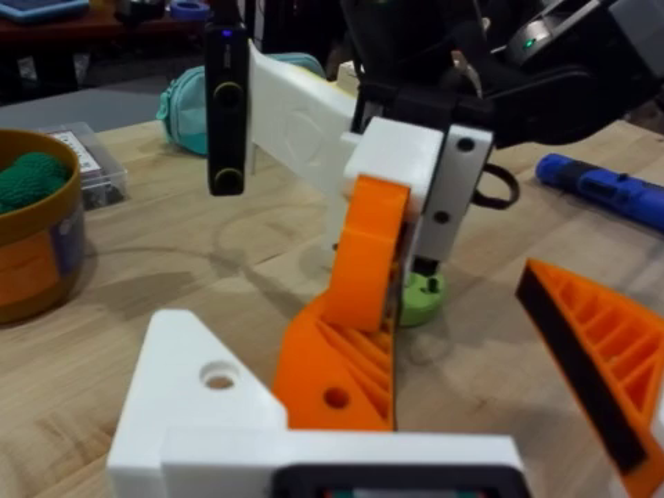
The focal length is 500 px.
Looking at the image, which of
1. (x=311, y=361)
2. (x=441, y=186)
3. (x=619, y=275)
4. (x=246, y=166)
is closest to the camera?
(x=311, y=361)

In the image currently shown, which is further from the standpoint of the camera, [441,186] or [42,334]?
[42,334]

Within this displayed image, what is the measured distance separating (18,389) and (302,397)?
0.289 m

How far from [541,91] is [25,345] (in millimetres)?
354

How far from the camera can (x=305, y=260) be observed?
462mm

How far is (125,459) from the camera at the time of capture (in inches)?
2.64

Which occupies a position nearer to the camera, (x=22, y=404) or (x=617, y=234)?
(x=22, y=404)

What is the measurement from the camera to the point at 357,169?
0.553ft

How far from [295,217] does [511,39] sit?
0.290m

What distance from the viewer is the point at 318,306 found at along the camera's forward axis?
0.137m

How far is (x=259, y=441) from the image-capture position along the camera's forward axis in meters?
0.070

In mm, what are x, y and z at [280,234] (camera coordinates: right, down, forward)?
(-51, -14, 491)

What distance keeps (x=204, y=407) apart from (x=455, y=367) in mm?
336

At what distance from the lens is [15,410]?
29.5cm

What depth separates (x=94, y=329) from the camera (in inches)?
14.06

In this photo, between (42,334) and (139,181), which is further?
(139,181)

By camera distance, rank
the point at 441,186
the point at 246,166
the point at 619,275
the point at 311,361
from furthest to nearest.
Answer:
the point at 619,275
the point at 246,166
the point at 441,186
the point at 311,361

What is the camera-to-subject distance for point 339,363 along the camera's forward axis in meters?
0.114

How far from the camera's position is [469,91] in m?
0.255

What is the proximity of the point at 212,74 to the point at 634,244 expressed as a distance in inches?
19.44

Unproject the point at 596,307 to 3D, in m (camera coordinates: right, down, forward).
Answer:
(0.065, 0.015, 0.131)

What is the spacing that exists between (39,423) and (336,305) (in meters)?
0.257

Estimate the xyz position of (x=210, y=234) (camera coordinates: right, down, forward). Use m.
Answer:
(-0.116, -0.014, 0.474)
